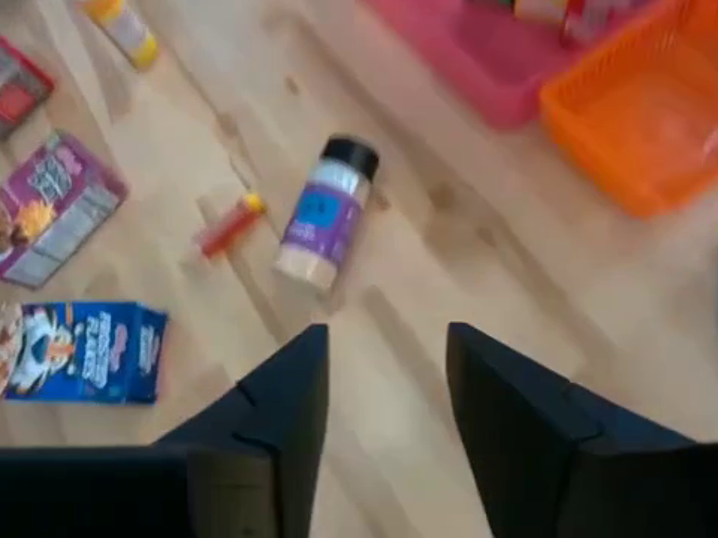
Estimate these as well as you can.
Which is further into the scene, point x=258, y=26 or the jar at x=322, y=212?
point x=258, y=26
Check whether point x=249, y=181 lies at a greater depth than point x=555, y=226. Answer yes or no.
yes
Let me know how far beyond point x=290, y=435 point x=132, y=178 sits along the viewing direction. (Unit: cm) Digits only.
37.0
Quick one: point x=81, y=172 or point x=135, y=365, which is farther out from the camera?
point x=81, y=172
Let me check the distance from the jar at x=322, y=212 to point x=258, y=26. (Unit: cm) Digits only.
24.3
